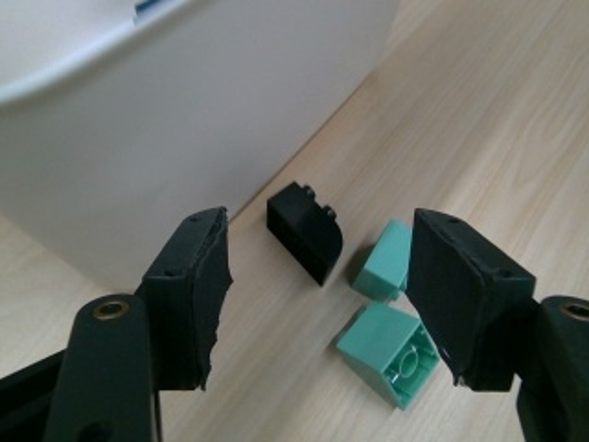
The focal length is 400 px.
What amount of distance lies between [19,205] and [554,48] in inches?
14.75

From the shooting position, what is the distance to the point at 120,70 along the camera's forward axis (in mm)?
91

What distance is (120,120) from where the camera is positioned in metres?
0.102

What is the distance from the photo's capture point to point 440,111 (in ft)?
0.918

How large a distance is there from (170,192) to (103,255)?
36mm

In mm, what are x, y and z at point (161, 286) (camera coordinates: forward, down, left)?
(69, 11, 23)

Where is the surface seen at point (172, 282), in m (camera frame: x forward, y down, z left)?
(0.069, 0.011, 0.021)

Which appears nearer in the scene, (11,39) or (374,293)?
(374,293)

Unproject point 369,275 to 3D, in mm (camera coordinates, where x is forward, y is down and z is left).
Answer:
(194, 26, -36)

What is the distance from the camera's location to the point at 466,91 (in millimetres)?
290

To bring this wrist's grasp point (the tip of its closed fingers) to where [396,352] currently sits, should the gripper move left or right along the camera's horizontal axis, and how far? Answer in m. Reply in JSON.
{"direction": "right", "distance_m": 0.037}

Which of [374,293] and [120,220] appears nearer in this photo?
[120,220]

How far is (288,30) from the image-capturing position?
0.142 meters

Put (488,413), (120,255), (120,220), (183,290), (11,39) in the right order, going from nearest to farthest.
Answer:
(183,290) → (120,220) → (120,255) → (488,413) → (11,39)

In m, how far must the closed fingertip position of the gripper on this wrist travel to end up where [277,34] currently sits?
0.077

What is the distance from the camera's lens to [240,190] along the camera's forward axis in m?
0.206

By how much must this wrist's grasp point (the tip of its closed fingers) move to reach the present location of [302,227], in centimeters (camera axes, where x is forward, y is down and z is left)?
(8.6, -0.4, 0.3)

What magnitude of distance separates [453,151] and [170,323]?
0.240m

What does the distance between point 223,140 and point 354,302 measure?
11.3 cm

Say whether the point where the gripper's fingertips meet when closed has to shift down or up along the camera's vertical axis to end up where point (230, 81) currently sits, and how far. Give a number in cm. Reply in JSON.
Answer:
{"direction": "up", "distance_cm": 5.4}

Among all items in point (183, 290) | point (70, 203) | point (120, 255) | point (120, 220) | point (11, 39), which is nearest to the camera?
point (183, 290)

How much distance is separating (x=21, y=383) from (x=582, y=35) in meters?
0.421

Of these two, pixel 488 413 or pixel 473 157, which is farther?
pixel 473 157

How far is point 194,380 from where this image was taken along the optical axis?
2.84 inches

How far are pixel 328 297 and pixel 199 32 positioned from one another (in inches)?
5.89

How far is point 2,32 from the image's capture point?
0.737ft

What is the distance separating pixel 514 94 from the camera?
0.956ft
